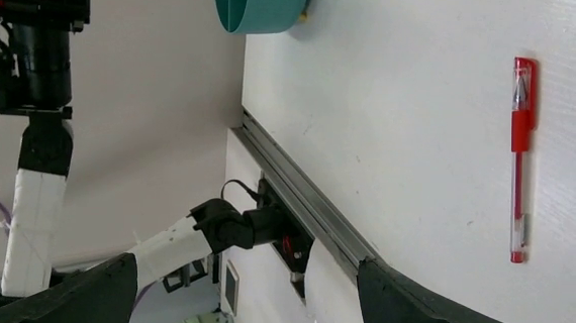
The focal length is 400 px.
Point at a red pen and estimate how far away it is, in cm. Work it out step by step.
Location: (522, 118)
Edges: (522, 262), (524, 58)
Apparent size = sqrt((524 - 522)**2 + (262 - 58)**2) = 204 px
True size ~ 14.6 cm
Distance = focal length * true size / apparent size = 400 * 14.6 / 204 = 28.6 cm
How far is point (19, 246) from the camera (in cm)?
50.1
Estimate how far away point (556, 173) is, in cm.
26.5
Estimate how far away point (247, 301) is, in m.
0.972
